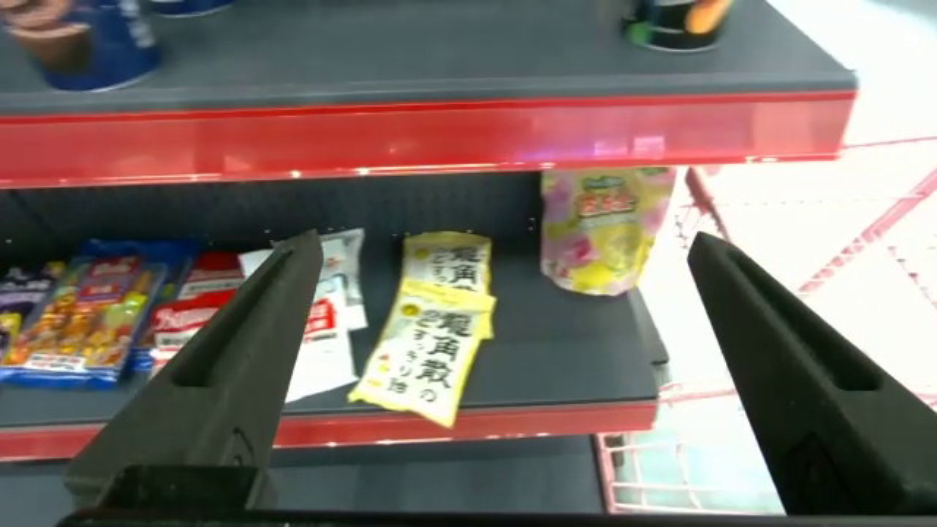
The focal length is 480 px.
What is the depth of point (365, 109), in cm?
27.0
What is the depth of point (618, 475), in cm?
99.5
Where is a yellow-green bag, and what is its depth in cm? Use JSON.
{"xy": [603, 227], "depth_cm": 63.8}
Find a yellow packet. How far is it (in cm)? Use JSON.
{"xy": [441, 330], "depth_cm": 63.0}
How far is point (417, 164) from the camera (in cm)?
28.6
